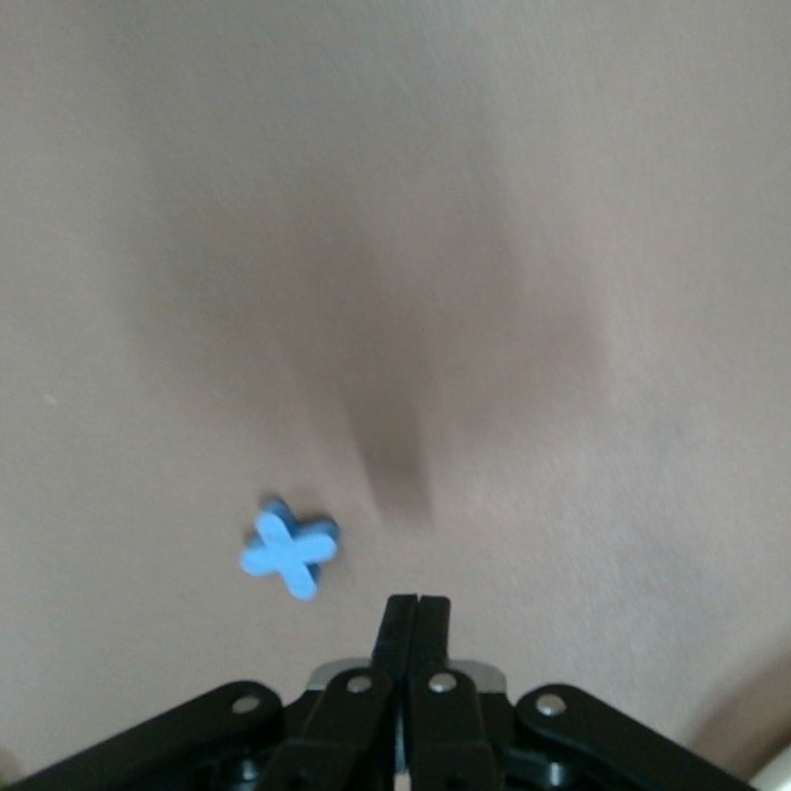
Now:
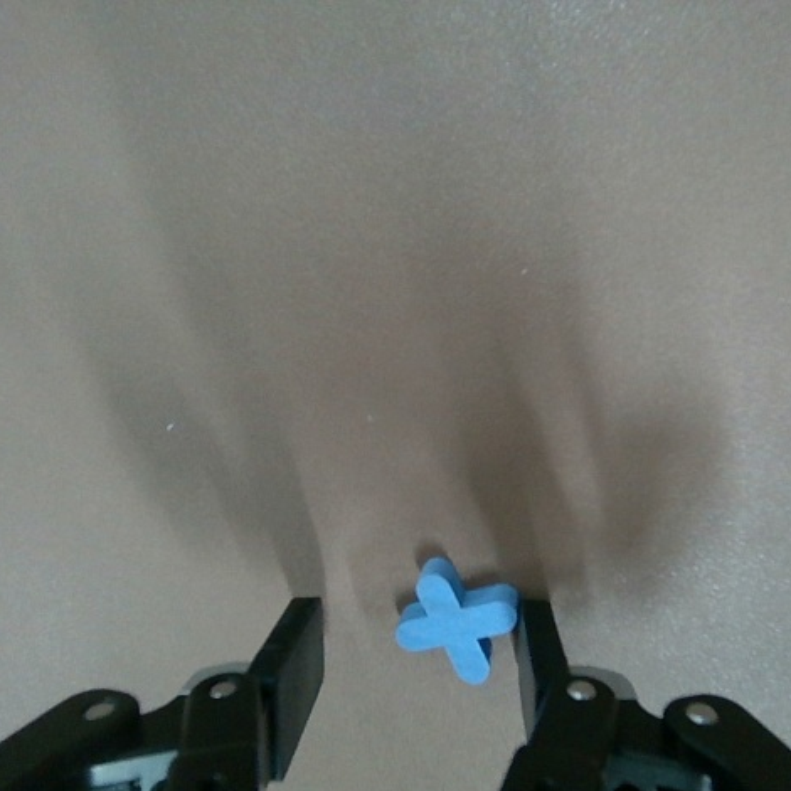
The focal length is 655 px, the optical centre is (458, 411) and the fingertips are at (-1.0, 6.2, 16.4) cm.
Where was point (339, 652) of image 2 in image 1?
[194, 575]
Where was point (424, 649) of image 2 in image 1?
[264, 573]
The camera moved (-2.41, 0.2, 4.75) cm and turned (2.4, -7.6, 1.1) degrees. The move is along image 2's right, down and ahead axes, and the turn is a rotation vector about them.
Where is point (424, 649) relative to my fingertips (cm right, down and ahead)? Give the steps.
Match in image 1: (264, 573)
Lens distortion: small
Without the rotation = (264, 573) rotated by (-2.4, 7.6, -1.1) degrees = (357, 600)
Disparity in x = 357 - 424 = -67 px
Pixels from centre = 357 - 458 = -101 px
Depth = (focal length * move right - pixels from centre * move ahead) / disparity = (655 * (-2.41) - (-101) * 4.75) / (-67) = (-1578.55 - (-479.75)) / (-67) = -1098.8 / (-67) = 16.4 cm
Right of the camera = (x - centre x) * depth / focal length = (424 - 458) * 16.4 / 655 = -0.9 cm
Down from the camera = (y - centre y) * depth / focal length = (649 - 411) * 16.4 / 655 = 6.0 cm
Offset = (right, down, depth) - fingertips = (-0.9, 6.0, 16.4) - (-1.0, 6.2, 16.4) = (0.1, -0.2, 0.0) cm
Between the fingers? yes
